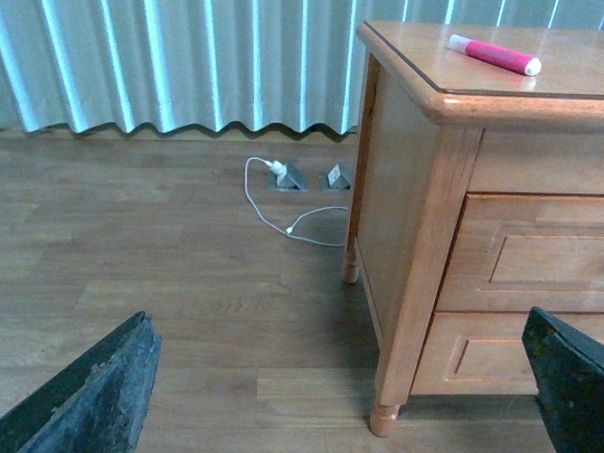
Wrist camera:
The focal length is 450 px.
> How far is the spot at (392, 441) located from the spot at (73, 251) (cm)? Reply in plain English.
It comes to 82 centimeters.
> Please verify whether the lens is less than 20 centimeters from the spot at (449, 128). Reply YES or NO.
NO.
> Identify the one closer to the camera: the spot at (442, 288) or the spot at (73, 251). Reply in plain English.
Pretty sure it's the spot at (442, 288).
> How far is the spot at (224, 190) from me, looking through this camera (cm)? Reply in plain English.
It's roughly 133 centimeters from the lens.
